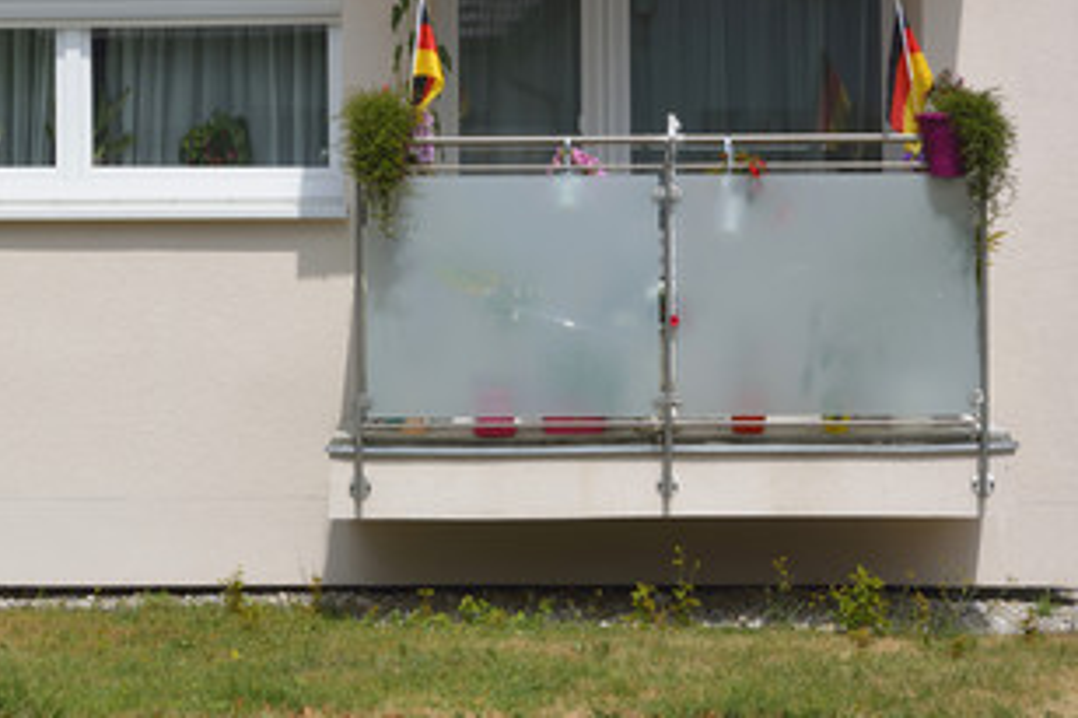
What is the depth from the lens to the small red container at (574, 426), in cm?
1053.9
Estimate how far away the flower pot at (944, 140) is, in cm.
1044.9
